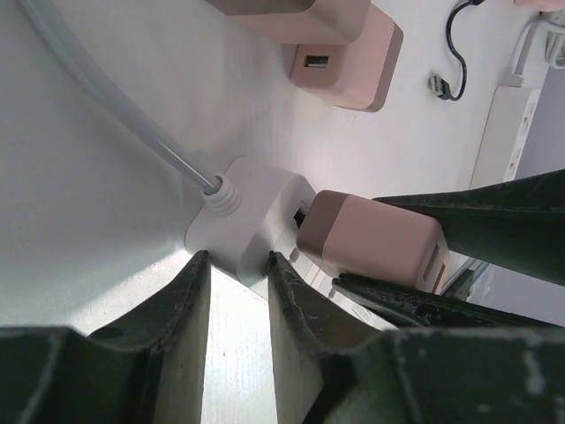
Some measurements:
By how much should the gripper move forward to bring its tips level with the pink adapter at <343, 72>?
6.2 centimetres
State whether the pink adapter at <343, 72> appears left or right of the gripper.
right
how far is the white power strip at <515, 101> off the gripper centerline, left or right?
right by 28.2 centimetres
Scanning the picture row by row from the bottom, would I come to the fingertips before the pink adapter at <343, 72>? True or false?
true
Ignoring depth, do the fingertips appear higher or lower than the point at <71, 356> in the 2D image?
higher
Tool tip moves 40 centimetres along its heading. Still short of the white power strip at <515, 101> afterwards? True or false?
false
